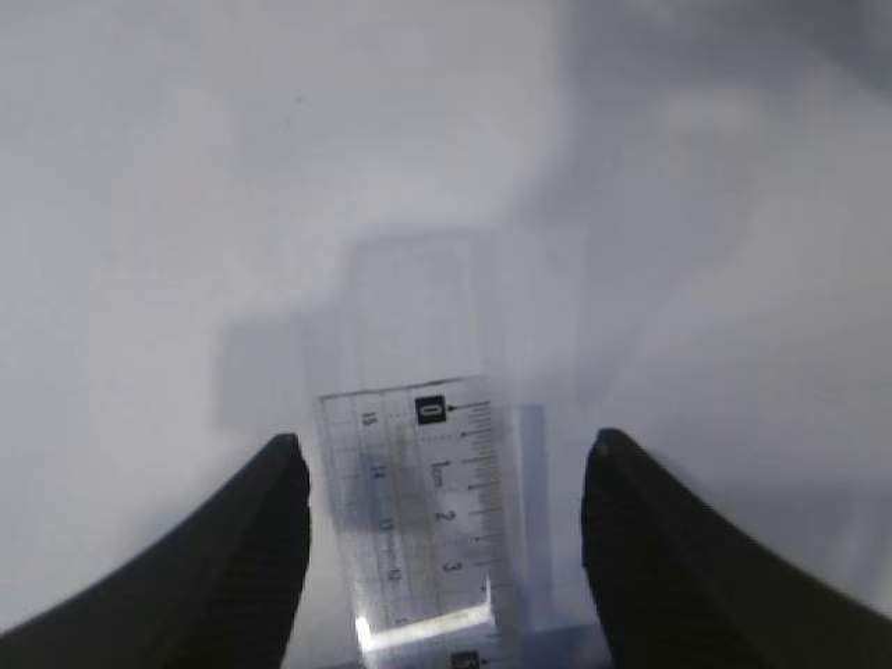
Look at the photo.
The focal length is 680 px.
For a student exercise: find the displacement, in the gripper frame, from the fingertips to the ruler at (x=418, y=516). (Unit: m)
0.004 meters to the left, 0.012 meters down and 0.003 meters back, relative to the hand.
